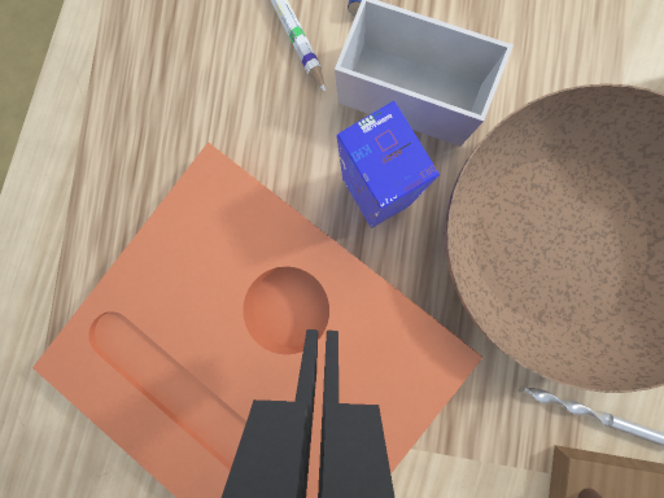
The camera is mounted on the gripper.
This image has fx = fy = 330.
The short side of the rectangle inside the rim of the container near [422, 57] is 4.1 cm.
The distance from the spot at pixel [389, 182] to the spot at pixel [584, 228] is 15.1 cm.
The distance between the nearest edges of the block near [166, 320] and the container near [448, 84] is 7.8 cm.
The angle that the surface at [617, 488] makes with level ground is 0 degrees.
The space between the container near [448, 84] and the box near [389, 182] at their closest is 2.6 cm.
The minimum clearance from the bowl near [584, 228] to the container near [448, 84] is 0.7 cm.
